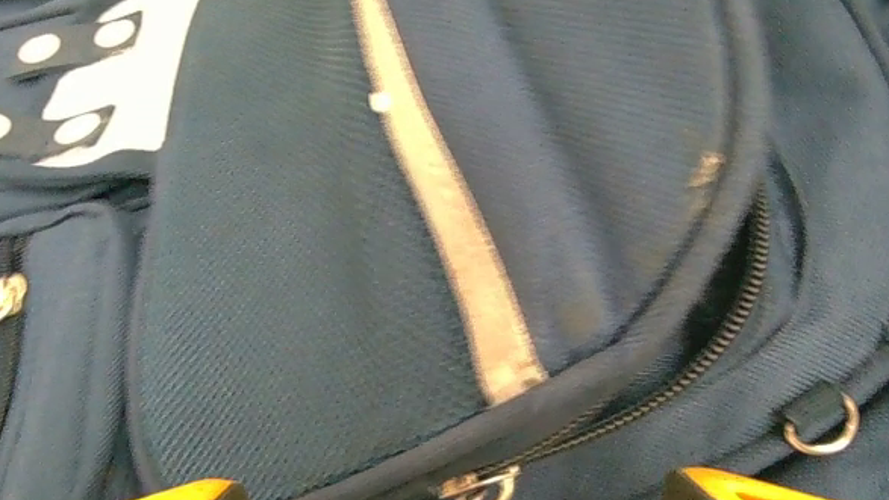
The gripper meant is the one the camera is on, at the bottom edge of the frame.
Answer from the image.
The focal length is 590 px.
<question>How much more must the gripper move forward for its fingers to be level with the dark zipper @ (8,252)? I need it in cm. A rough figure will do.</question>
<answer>roughly 10 cm</answer>
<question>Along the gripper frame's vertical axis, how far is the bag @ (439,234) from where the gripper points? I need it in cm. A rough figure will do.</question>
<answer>up: 3 cm</answer>
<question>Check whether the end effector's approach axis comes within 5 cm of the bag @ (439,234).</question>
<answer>yes</answer>
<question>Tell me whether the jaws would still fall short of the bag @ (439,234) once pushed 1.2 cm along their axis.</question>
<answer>yes</answer>
